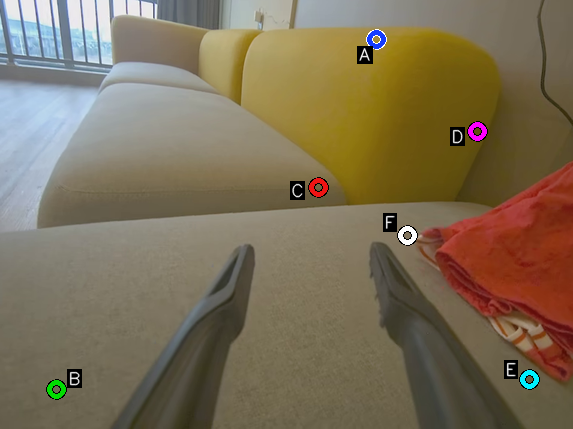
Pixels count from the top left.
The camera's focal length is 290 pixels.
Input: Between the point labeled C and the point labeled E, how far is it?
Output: Straight line: 49.6 centimetres.
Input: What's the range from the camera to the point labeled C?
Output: Its depth is about 64.3 centimetres.
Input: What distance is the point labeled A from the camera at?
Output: The point labeled A sits about 67.0 centimetres away.
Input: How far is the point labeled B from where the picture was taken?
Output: The depth is 15.6 centimetres.
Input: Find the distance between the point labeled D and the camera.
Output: Depth: 66.6 centimetres.
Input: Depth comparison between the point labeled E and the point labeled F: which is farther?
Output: I think the point labeled F.
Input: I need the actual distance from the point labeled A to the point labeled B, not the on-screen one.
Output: About 78.8 centimetres.
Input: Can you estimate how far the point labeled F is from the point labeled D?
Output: Best guess: 47.8 centimetres.
